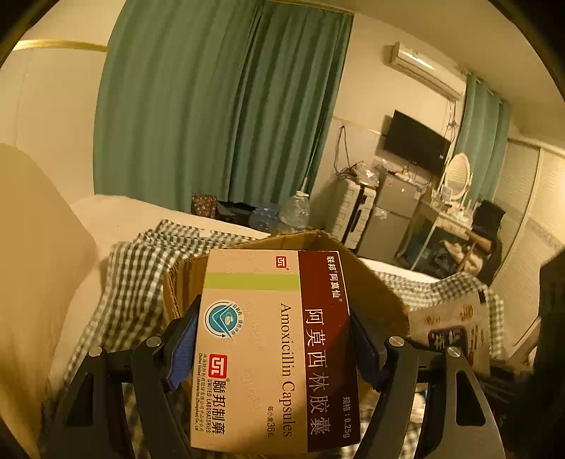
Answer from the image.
Pixel (334, 132): how much farther than pixel (246, 329)? Answer: 68.5 in.
Estimate the distance between the camera and pixel (287, 413). Answer: 2.7 in.
Is the gap between the camera and pixel (142, 147) smaller than 80 in? Answer: Yes.
From the camera, how far is pixel (118, 237)? Answer: 17.9 in.
Quick one: depth of pixel (133, 170)? Answer: 33.6 in.
Pixel (118, 237) from pixel (287, 413), distance? Answer: 22.4 in.
